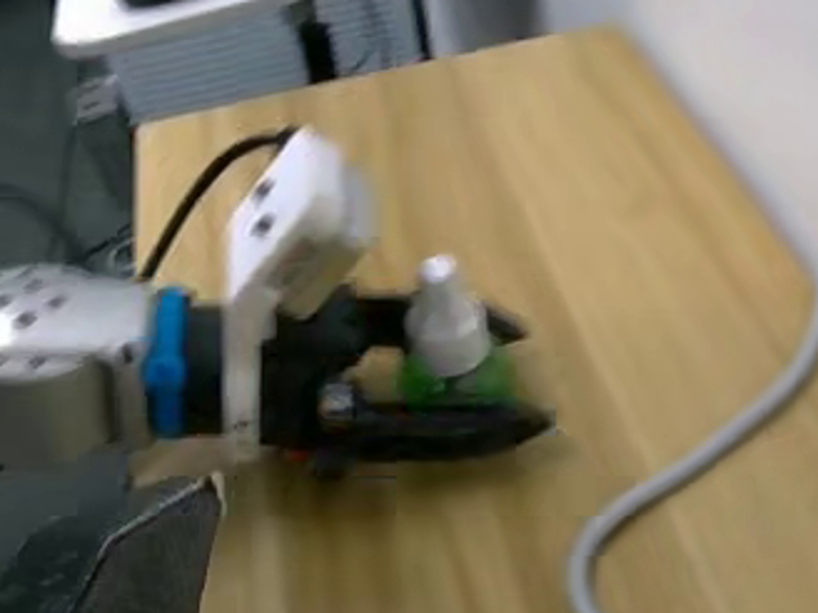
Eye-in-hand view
Width across the white cap, please.
Answer:
3.0 cm
What does the white cap measure lengthwise?
Answer:
4.4 cm
Compute the depth of the white cap in camera coordinates.
Answer:
36.4 cm
